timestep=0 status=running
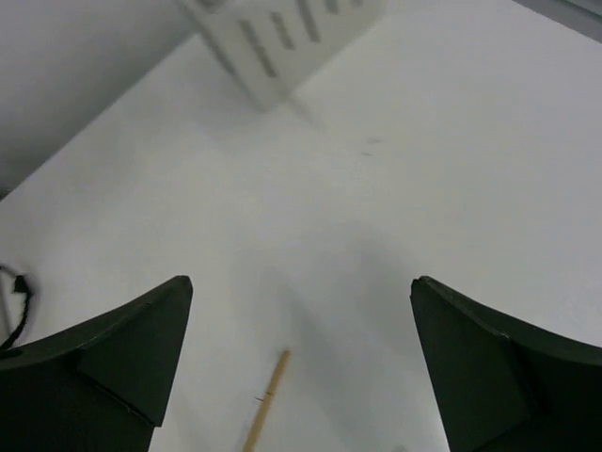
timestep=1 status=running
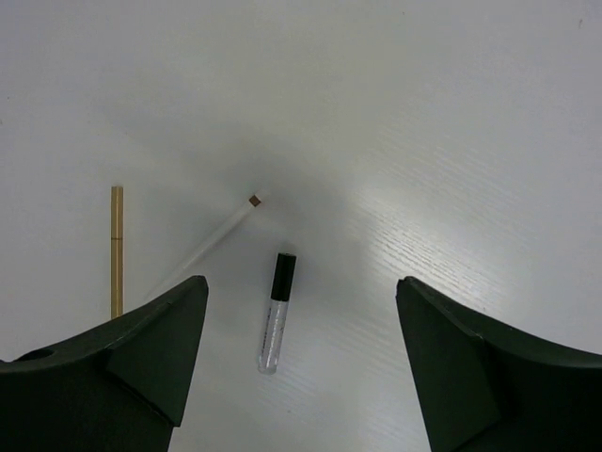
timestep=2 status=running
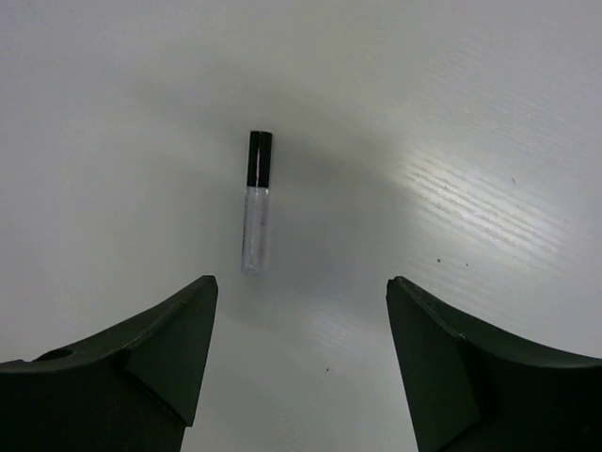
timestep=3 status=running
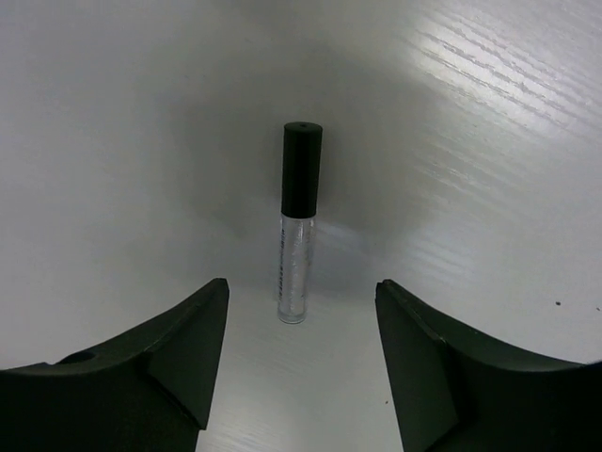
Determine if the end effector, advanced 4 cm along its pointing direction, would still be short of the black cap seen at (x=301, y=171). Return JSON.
{"value": false}
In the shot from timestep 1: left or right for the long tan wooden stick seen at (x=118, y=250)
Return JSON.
{"value": "left"}
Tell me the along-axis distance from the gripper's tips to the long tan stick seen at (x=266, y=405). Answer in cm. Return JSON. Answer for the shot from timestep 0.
{"value_cm": 1.6}
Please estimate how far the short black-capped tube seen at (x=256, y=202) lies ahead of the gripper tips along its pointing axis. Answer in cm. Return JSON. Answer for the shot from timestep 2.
{"value_cm": 8.3}
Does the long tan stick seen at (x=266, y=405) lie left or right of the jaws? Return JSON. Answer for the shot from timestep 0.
{"value": "left"}
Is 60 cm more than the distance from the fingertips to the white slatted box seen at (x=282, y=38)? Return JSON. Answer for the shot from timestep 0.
{"value": true}
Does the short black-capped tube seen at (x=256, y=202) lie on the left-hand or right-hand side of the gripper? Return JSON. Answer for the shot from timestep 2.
{"value": "left"}
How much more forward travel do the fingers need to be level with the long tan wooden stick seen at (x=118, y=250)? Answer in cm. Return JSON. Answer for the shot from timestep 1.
{"value_cm": 9.6}
